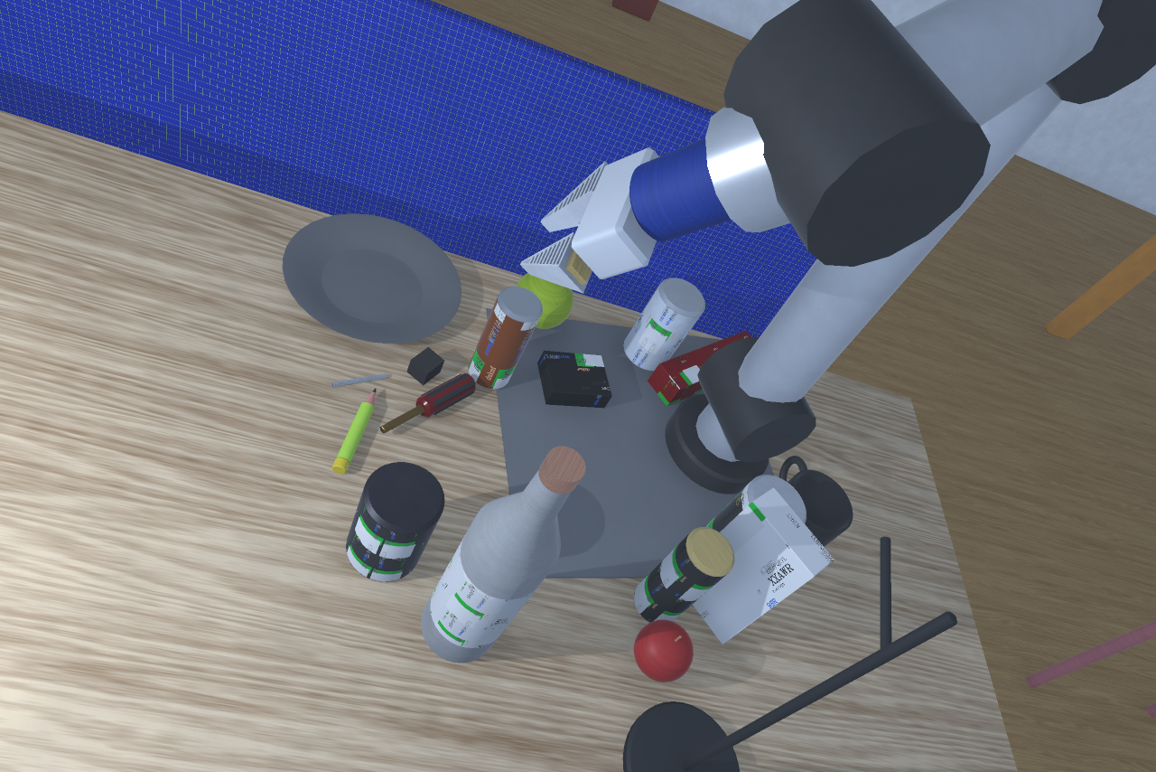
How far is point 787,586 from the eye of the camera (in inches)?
30.93

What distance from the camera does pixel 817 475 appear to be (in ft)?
3.266

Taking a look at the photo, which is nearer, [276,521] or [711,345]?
[276,521]

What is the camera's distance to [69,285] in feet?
2.820

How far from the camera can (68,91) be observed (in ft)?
4.108

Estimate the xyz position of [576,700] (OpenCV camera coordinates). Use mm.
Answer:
(-1, 307, 788)

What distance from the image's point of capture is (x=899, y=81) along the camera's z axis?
40.8 centimetres

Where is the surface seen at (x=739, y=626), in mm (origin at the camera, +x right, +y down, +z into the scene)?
(171, 255, 855)

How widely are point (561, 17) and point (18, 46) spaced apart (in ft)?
7.509

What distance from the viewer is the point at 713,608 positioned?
0.877 m

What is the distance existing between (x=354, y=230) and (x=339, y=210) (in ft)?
1.294

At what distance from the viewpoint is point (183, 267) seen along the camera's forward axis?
3.044ft

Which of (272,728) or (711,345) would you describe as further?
(711,345)

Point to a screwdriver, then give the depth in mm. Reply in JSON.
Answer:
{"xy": [436, 400], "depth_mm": 913}

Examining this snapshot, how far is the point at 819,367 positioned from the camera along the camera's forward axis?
868mm

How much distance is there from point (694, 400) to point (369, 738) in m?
0.560

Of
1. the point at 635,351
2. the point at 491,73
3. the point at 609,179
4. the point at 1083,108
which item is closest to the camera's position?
the point at 609,179

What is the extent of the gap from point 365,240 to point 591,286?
55.2 centimetres
